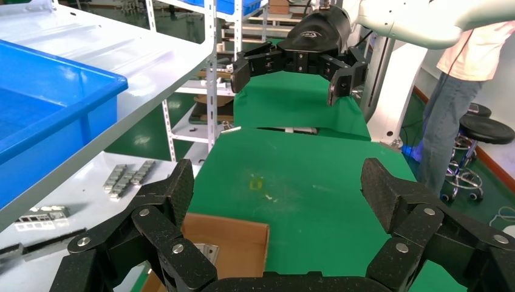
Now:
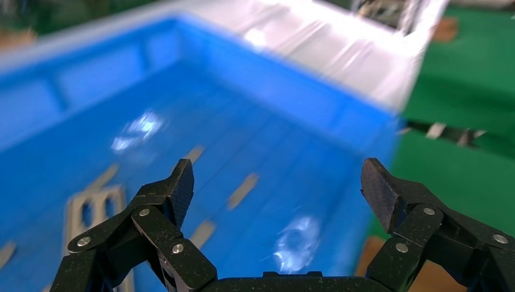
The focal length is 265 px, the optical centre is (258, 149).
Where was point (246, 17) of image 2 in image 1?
[38, 34]
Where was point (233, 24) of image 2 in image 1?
[18, 39]
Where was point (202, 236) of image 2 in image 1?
out of view
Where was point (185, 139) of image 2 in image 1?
out of view
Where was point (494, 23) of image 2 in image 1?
hidden
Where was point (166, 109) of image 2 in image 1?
out of view
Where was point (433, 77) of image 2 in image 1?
[273, 89]
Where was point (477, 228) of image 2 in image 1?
on the gripper
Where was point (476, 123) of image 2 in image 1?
[315, 121]
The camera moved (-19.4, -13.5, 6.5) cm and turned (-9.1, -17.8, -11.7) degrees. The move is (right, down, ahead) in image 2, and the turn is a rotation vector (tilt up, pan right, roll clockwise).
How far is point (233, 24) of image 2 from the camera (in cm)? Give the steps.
Match in image 1: (18, 39)
Lens distortion: small
With the camera's turn undone = (18, 39) rotated by (9.1, 17.8, 11.7) degrees = (151, -23)
Parallax in x = 151 - 233 = -82 px
Pixels from centre = 151 - 258 = -107 px
Depth = (focal length * move right - pixels from centre * move ahead) / parallax = (265 * (-19.4) - (-107) * 6.5) / (-82) = (-5141 - (-695.5)) / (-82) = -4445.5 / (-82) = 54.2 cm
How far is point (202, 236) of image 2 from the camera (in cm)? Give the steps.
Match in image 1: out of view, so can't triangulate
Estimated depth ~ 24.4 cm
